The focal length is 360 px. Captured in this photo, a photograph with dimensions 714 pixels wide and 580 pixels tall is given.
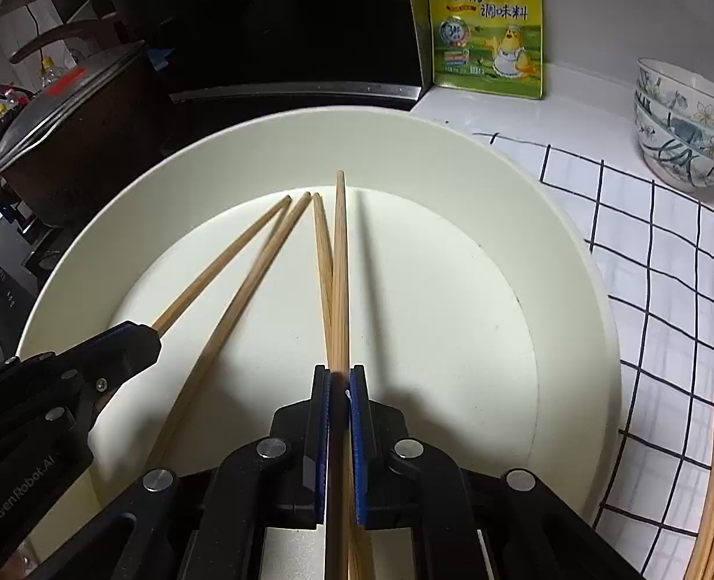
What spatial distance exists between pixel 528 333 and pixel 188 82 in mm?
639

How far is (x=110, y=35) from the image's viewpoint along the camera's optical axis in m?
0.212

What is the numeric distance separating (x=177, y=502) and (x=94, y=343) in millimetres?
90

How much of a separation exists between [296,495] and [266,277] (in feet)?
0.507

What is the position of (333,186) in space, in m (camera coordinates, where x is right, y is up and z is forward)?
(-0.015, 0.070, 0.236)

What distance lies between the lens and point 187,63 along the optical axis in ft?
1.522

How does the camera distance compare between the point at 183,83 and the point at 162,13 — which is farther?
the point at 183,83

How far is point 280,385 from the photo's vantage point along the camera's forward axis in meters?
0.166

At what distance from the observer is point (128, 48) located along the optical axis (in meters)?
0.210

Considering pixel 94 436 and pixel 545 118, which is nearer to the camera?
pixel 94 436

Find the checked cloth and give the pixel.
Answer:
[685,277]

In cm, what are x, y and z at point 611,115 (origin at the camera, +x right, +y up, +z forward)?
(28.7, 19.5, 29.1)

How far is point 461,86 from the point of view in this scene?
349mm

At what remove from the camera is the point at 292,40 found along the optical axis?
0.362 meters

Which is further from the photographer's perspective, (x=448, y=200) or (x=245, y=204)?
(x=245, y=204)

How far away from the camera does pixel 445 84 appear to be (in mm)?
357

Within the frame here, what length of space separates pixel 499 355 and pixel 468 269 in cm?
5.0

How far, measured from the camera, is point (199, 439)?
0.156 meters
